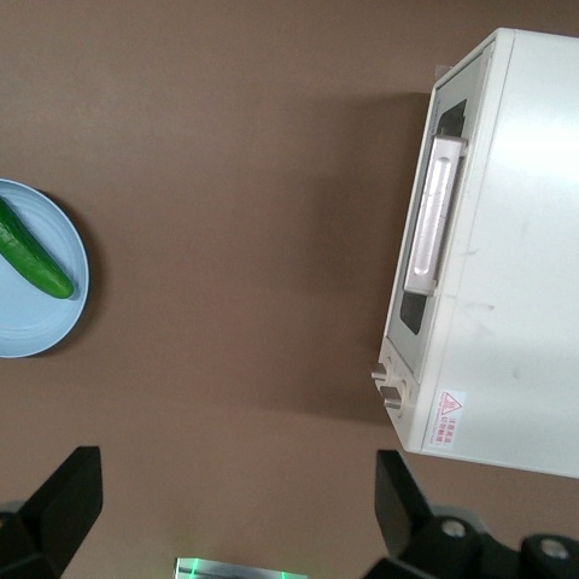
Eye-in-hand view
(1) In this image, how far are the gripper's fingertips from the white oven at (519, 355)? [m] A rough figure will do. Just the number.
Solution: 0.32
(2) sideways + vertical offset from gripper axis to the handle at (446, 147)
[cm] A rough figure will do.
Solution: 15 right; 14 up
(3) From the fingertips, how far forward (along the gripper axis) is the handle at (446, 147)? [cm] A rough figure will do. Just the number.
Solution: 25
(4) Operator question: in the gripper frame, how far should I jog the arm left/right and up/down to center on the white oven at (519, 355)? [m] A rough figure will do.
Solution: 0.21 right; 0.03 down
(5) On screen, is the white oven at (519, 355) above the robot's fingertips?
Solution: yes
